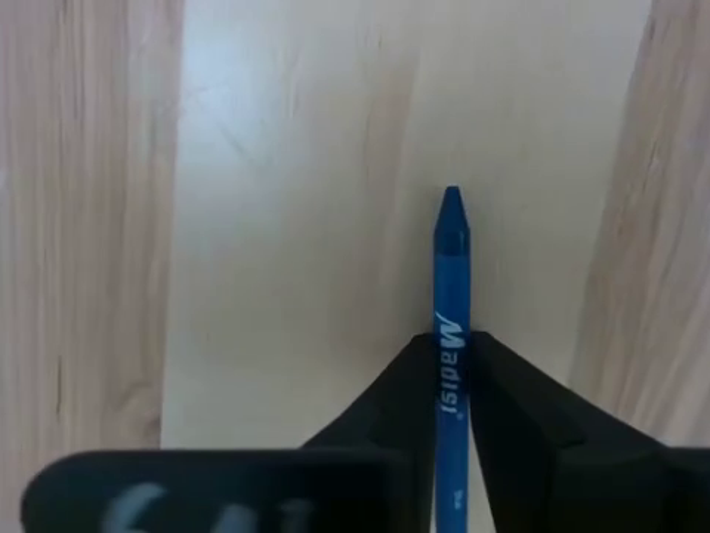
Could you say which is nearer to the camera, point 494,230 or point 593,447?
point 593,447

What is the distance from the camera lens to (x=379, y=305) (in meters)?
0.101

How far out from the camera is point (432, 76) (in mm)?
88

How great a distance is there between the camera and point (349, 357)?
105 mm

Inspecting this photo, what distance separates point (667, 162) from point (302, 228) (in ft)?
0.245

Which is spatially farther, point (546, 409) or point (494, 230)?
point (494, 230)

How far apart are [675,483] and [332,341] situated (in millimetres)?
76

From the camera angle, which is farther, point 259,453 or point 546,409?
point 546,409

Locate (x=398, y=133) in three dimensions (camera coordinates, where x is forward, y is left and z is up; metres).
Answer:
(0.091, -0.008, 0.025)

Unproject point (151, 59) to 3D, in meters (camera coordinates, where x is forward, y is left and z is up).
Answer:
(0.090, 0.036, 0.037)

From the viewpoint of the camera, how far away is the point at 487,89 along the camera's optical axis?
0.290 feet

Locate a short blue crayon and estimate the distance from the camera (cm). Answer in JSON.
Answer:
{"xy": [453, 253], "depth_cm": 9.1}

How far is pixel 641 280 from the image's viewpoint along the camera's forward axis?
0.097 meters

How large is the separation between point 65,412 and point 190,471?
9.1 centimetres

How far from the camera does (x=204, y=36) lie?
88 mm

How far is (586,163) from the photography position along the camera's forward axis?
9.1cm

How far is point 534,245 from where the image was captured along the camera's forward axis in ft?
0.315

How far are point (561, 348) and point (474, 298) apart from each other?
24 mm
